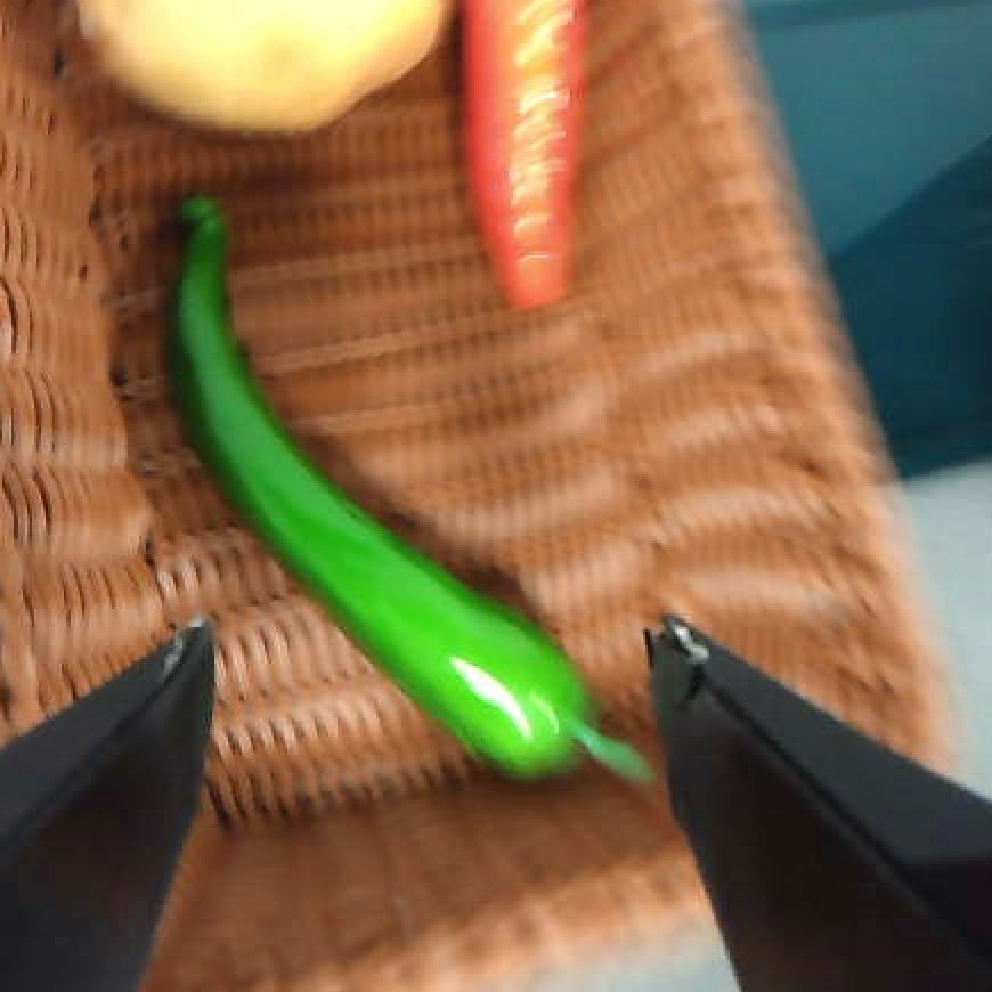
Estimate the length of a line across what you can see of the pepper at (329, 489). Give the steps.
Actual size: about 15.1 cm
Opposite edges: (176, 292), (549, 773)
Size in pixels = sqrt((549 - 176)^2 + (773 - 292)^2) = 609 px
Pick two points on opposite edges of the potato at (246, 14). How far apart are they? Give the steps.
Actual size: about 9.1 cm
Opposite edges: (80, 14), (448, 14)
Size in pixels = 448 - 80 = 368 px
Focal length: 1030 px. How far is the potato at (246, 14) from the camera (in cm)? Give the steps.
Depth = focal length * actual size / size in pixels = 1030 * 9.1 / 368 = 25.5 cm
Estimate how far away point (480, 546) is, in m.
0.275
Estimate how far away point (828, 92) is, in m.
0.336
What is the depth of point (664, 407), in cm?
27.2
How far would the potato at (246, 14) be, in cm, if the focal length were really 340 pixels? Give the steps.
Depth = focal length * actual size / size in pixels = 340 * 9.1 / 368 = 8.4 cm
